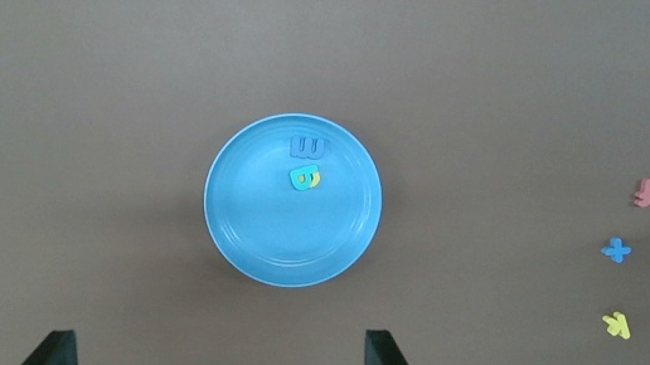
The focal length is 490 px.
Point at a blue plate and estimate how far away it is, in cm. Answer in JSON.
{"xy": [292, 188], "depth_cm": 56.0}
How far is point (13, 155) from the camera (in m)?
0.561
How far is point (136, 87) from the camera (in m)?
0.551
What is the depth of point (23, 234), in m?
0.574
